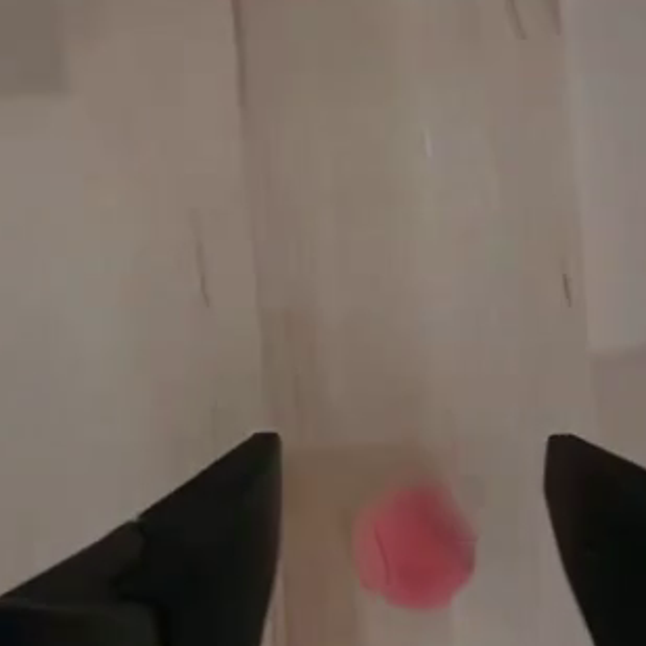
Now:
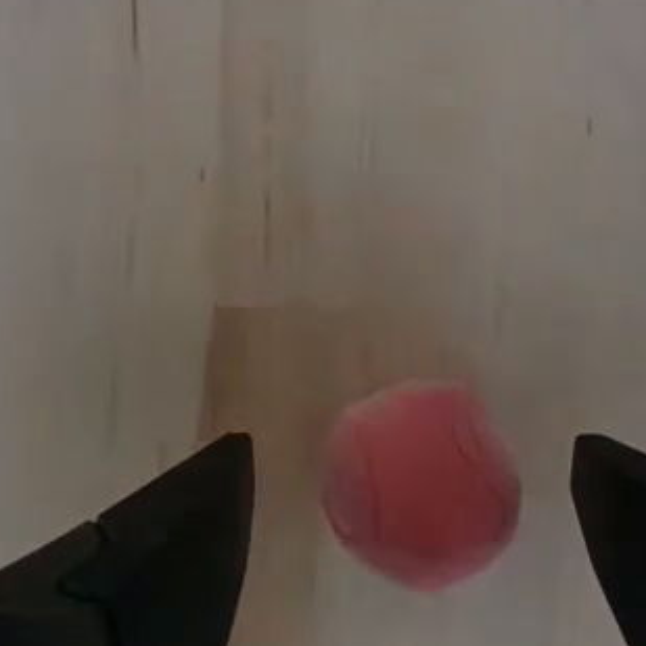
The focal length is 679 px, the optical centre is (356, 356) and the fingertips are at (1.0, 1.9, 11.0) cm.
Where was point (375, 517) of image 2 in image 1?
[386, 571]
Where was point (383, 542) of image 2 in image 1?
[392, 584]
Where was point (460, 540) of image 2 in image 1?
[440, 571]
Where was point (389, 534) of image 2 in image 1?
[395, 578]
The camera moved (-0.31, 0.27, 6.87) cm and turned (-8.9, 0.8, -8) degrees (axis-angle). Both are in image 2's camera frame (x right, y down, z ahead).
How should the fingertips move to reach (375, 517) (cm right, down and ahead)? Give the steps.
Match in image 1: (386, 571)
Lens distortion: small
Corrected for the turn = (386, 571) rotated by (8.9, -0.8, 8) degrees = (354, 461)
Disparity in y = 461 - 517 = -56 px
Pixels from centre = 461 - 356 = 105 px
Depth = (focal length * move down - pixels from centre * move ahead) / disparity = (679 * 0.27 - 105 * 6.87) / (-56) = (183.33 - 721.35) / (-56) = -538.02 / (-56) = 9.6 cm
Right of the camera = (x - centre x) * depth / focal length = (375 - 356) * 9.6 / 679 = 0.3 cm
Down from the camera = (y - centre y) * depth / focal length = (517 - 356) * 9.6 / 679 = 2.3 cm
From the fingertips = (right, down, depth) - fingertips = (0.3, 2.3, 9.6) - (1.0, 1.9, 11.0) = (-0.7, 0.4, -1.4) cm
Between the fingers? yes
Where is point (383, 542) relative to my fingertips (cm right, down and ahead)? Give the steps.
Match in image 1: (392, 584)
Lens distortion: small
Corrected for the turn = (392, 584) rotated by (8.9, -0.8, 8) degrees = (358, 474)
Disparity in y = 474 - 542 = -68 px
Pixels from centre = 474 - 356 = 118 px
Depth = (focal length * move down - pixels from centre * move ahead) / disparity = (679 * 0.27 - 118 * 6.87) / (-68) = (183.33 - 810.66) / (-68) = -627.33 / (-68) = 9.2 cm
Right of the camera = (x - centre x) * depth / focal length = (383 - 356) * 9.2 / 679 = 0.4 cm
Down from the camera = (y - centre y) * depth / focal length = (542 - 356) * 9.2 / 679 = 2.5 cm
From the fingertips = (right, down, depth) - fingertips = (0.4, 2.5, 9.2) - (1.0, 1.9, 11.0) = (-0.6, 0.6, -1.8) cm
Between the fingers? yes
